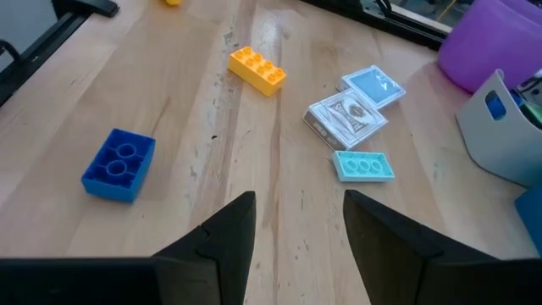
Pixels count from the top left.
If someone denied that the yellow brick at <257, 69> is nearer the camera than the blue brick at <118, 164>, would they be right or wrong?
right
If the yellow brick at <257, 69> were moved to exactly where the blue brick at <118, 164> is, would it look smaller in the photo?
no
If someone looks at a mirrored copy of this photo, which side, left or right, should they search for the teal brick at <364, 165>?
left
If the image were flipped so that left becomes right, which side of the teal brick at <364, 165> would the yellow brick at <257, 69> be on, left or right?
right
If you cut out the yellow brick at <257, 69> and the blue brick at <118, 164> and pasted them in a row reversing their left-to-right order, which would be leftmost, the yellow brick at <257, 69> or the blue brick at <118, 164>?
the yellow brick
